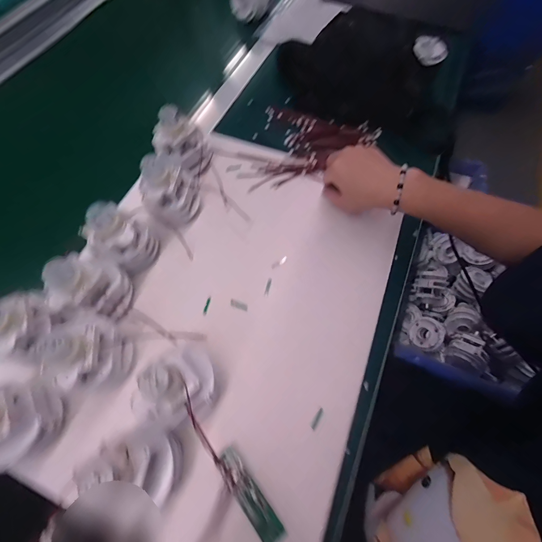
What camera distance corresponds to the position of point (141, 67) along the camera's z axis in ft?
2.87

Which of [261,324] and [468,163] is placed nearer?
[261,324]

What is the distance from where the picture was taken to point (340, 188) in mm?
345

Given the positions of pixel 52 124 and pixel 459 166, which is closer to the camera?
pixel 52 124

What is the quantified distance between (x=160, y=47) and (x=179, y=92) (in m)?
0.12

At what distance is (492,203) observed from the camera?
0.31 metres

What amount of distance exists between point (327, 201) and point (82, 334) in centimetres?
31.8

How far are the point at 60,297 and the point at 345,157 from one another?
0.34 meters

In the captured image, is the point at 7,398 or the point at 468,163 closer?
the point at 7,398

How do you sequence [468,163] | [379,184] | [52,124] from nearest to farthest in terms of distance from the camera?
[379,184]
[52,124]
[468,163]

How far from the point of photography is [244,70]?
782mm

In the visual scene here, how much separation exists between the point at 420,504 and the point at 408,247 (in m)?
0.26

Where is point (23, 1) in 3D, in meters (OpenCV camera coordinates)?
(-0.681, -0.742, 0.790)

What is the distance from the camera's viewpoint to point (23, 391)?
0.27 m

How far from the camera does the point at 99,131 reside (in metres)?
0.95

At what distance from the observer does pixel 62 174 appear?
3.090ft

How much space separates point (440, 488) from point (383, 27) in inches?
21.70

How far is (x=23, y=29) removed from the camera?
2.556ft

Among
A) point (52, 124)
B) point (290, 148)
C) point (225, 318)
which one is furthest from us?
point (52, 124)

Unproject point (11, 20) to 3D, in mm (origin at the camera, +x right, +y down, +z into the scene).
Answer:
(-694, -670, 768)

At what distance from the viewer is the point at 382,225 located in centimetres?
36.7

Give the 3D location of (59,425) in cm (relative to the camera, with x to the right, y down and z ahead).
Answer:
(-20.6, 15.1, 28.0)

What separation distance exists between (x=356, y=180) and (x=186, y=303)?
25.0 centimetres
